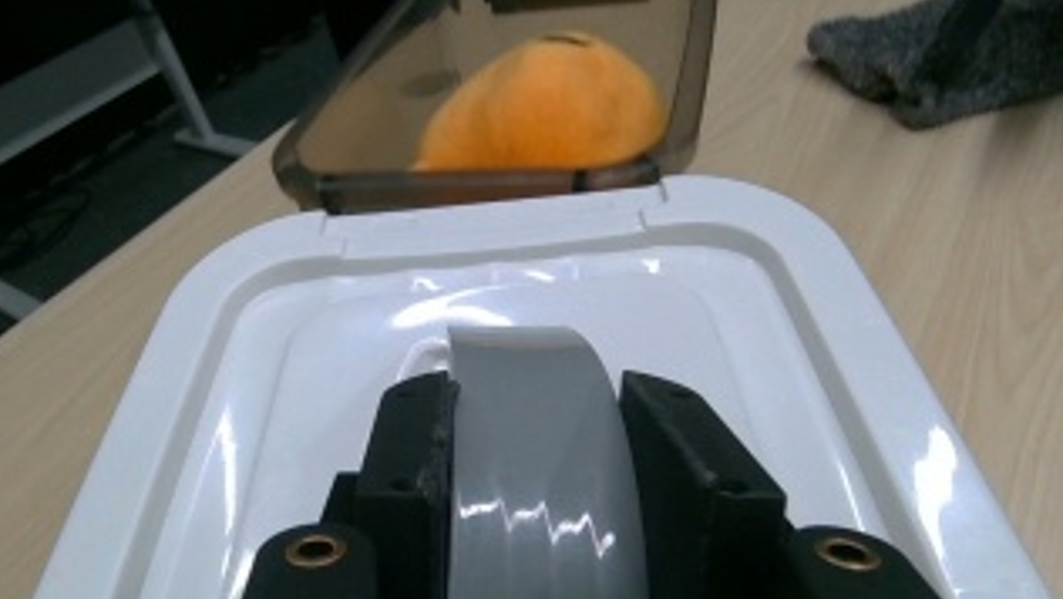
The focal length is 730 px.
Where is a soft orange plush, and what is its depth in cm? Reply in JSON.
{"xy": [556, 106], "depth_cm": 32.9}
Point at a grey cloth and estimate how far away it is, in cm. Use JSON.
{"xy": [1057, 42], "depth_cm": 42.9}
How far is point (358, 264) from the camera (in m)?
0.18
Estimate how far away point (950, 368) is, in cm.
31.7
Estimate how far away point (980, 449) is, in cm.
28.7
